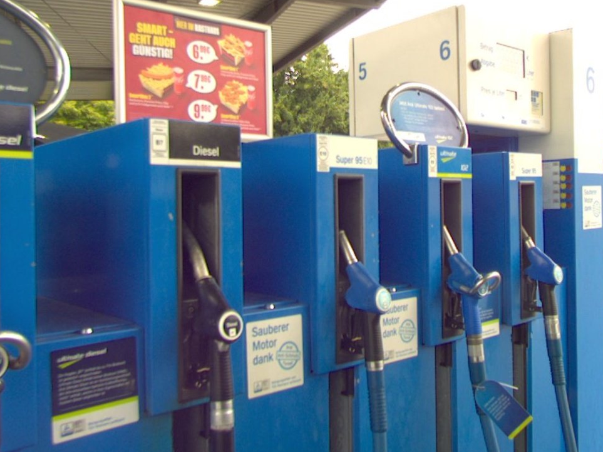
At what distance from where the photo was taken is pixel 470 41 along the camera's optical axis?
1958 millimetres

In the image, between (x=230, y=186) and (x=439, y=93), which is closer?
(x=230, y=186)

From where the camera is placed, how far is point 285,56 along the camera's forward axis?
62.9 inches

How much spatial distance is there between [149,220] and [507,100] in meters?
1.03

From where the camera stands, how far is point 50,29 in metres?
1.08

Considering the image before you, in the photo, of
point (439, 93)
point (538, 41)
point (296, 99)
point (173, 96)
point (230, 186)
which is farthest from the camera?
point (538, 41)

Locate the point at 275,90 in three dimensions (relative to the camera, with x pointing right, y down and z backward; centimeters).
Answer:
(-7, -34, -162)

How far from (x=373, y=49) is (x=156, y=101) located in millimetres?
1042

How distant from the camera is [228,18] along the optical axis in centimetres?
139

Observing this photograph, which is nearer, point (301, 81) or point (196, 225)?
point (301, 81)

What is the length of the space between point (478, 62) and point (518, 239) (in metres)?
0.85

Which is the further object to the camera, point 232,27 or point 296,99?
point 296,99

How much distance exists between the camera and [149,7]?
149cm

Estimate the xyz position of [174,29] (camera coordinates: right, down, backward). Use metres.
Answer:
(-0.28, -0.42, -1.37)

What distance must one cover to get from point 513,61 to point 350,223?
2.26 ft

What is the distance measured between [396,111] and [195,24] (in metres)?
0.56

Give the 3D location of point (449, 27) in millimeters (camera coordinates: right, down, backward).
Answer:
(453, -583, -1865)

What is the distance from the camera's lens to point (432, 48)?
194 cm

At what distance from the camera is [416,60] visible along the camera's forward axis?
1.98 meters

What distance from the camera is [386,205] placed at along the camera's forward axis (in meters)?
1.74

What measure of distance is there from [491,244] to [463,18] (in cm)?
2610

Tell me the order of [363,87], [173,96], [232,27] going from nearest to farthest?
[232,27] < [173,96] < [363,87]

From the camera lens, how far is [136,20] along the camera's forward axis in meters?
1.46
